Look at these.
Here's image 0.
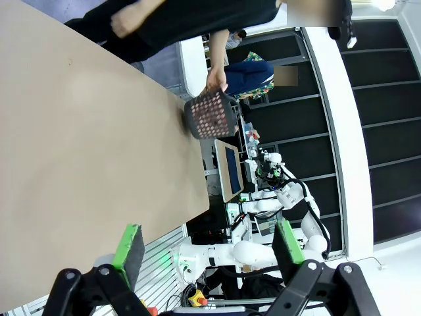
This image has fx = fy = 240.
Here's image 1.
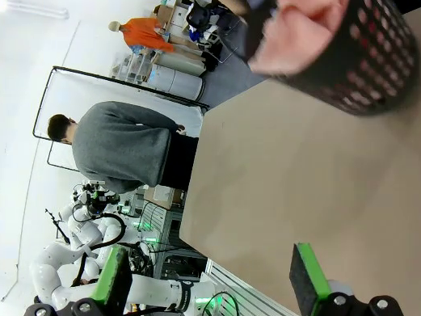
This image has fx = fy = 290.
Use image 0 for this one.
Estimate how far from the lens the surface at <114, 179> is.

Somewhere near 0.59 metres.

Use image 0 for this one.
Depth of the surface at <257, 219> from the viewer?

Its depth is about 3.32 metres.

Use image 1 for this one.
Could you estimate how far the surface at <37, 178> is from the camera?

Depth: 3.39 metres.

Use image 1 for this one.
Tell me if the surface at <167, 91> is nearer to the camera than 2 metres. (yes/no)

no

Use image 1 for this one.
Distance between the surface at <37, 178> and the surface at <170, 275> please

About 2.31 metres apart.

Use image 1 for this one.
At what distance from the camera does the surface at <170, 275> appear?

About 2.37 metres from the camera.

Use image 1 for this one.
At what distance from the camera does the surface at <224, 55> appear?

It's 3.86 metres away.

